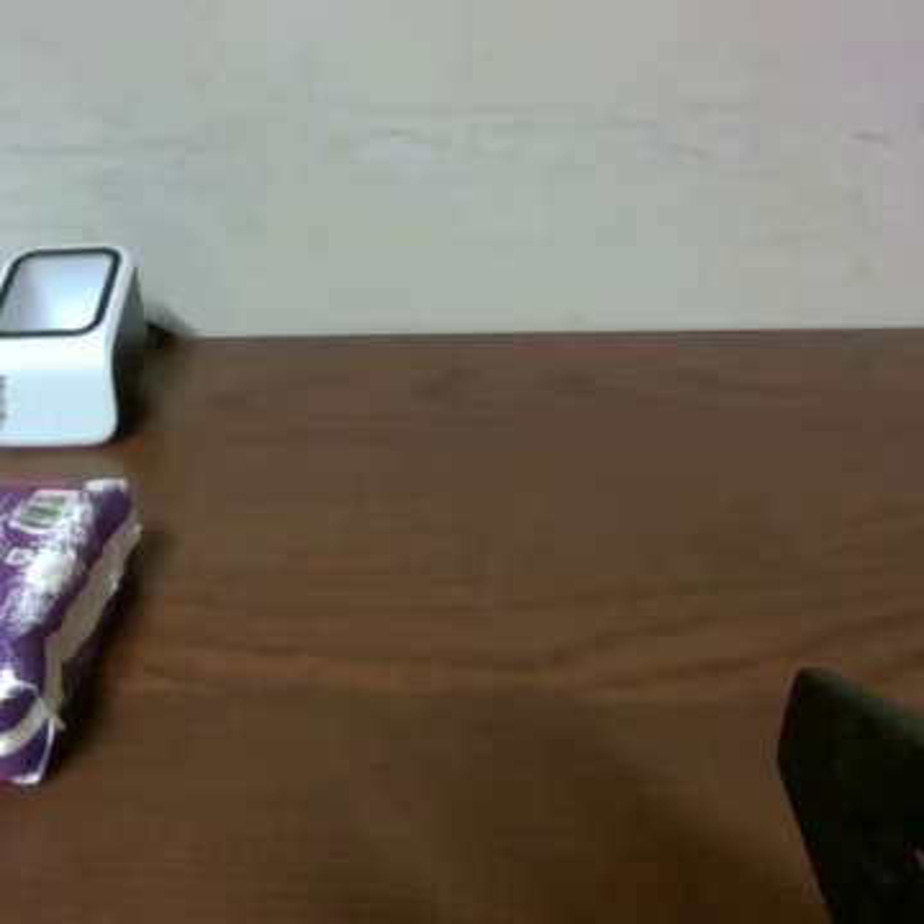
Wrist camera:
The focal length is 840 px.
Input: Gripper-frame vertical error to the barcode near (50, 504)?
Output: down by 88 mm
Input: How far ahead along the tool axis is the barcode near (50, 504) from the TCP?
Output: 231 mm
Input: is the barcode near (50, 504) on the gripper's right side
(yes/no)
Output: no
